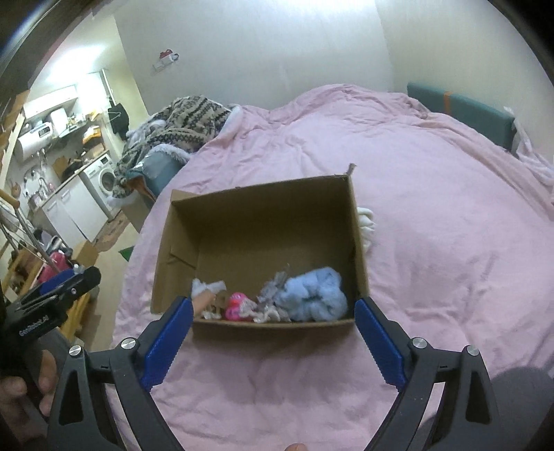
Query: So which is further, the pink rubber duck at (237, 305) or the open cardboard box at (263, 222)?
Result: open cardboard box
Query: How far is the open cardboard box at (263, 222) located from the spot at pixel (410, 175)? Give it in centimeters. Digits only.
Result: 43.1
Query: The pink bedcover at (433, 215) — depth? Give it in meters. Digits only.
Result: 0.356
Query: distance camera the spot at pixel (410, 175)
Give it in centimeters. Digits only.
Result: 48.3
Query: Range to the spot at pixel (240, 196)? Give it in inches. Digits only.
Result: 12.2
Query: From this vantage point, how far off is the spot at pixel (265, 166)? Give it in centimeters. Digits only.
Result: 73.2
